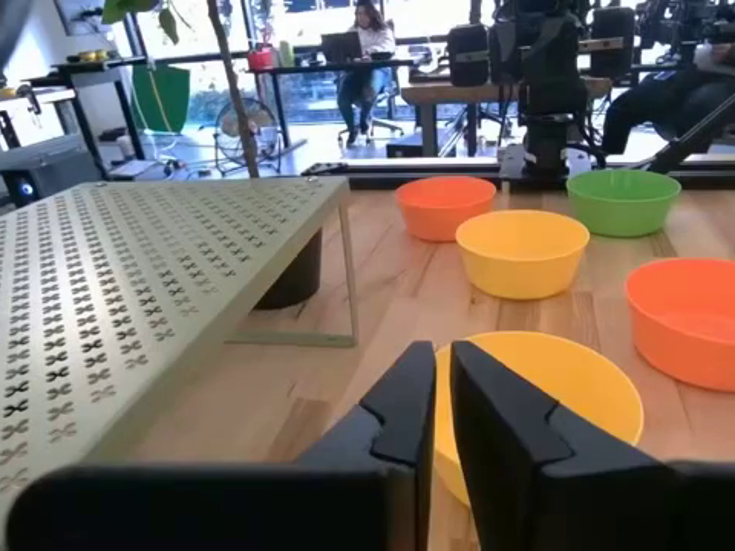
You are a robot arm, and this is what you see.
How far is it, along the gripper's heading, from the fingertips to the orange bowl near x=729, y=322?
Answer: 25.1 centimetres
Robot, is the yellow mini bowl near x=522, y=245 under 20 centimetres from your finger tips? Yes or no?
Answer: No
Which way should the end effector shift to line up with the orange bowl near x=729, y=322, left or right?
Answer: Right
